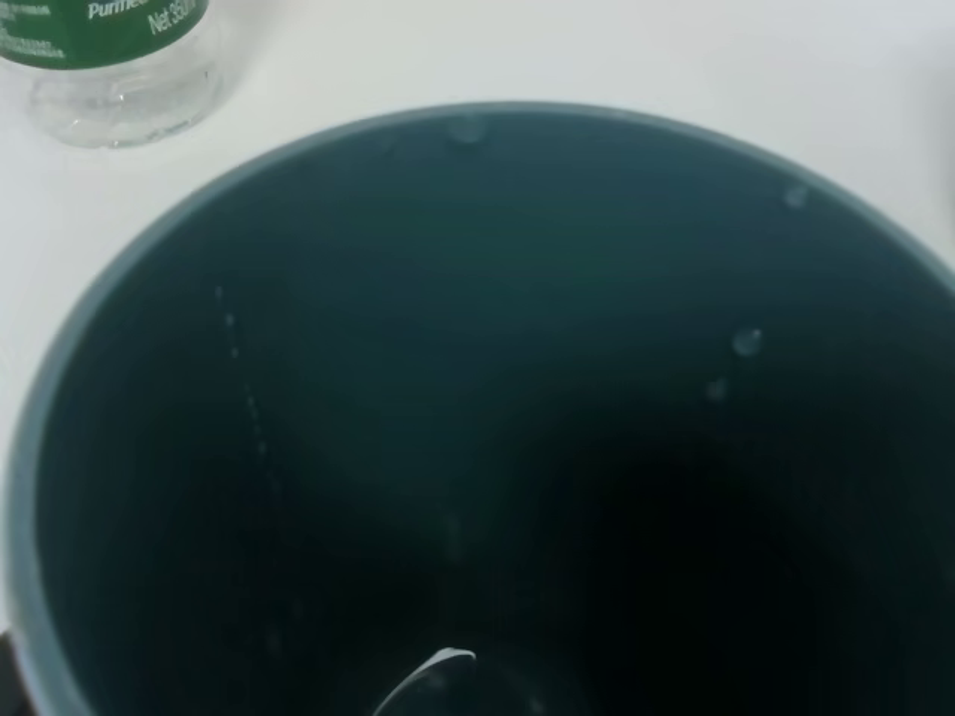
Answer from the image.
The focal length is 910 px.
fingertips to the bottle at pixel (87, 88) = 184 mm
